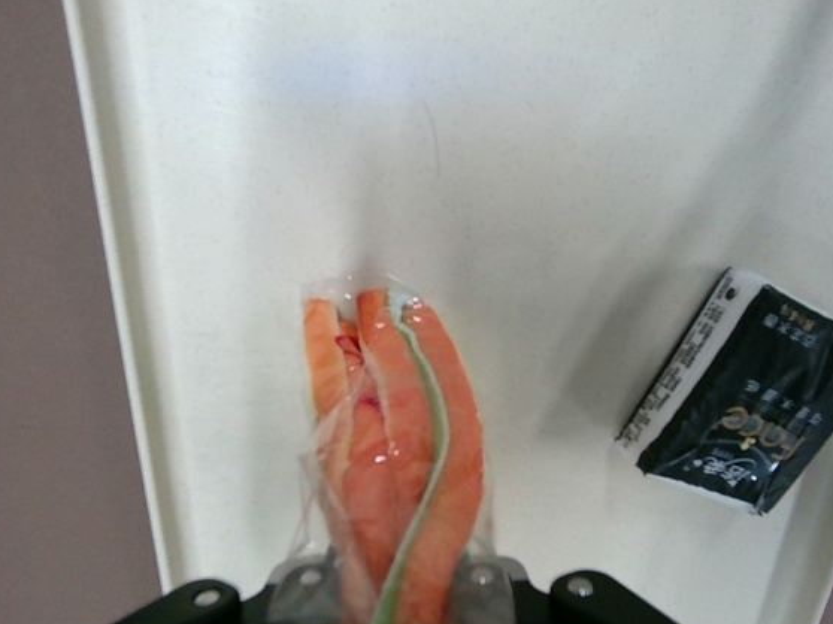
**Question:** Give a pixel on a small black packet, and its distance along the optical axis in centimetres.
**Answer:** [748, 415], 18 cm

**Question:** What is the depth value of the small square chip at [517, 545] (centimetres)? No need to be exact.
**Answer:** no small square chip in this image

